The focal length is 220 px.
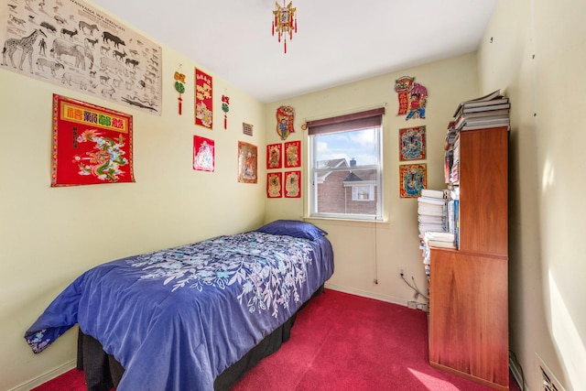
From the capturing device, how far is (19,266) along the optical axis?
1.36 metres

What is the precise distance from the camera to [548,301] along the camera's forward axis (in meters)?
1.09

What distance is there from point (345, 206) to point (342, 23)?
1.91 m

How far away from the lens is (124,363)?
3.54ft

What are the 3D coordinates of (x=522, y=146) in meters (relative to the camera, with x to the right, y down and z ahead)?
(1.39, -0.29, 1.34)

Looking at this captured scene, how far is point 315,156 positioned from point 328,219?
2.94 ft

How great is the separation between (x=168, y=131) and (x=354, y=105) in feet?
6.98

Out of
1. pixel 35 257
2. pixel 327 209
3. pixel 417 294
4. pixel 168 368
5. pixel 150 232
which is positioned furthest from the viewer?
pixel 327 209

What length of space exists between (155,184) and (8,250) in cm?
95

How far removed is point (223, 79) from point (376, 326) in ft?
10.4

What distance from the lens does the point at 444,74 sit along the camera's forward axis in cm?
231

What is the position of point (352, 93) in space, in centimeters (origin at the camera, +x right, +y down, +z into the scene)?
(74, -128, 277)

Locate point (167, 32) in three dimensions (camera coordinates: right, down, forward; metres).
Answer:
(-1.11, -1.43, 1.95)

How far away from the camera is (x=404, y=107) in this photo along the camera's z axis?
247 cm

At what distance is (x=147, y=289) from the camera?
46.3 inches

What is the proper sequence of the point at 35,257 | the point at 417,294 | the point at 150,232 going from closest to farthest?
the point at 35,257, the point at 150,232, the point at 417,294

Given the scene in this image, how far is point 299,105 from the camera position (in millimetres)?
3131

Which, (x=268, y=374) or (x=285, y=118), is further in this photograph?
(x=285, y=118)

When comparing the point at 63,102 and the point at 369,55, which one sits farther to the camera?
the point at 369,55

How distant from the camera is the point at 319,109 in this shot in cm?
298

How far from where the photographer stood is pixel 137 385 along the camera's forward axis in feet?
2.91

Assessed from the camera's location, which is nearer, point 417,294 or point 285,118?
point 417,294

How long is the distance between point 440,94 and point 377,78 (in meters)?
0.71
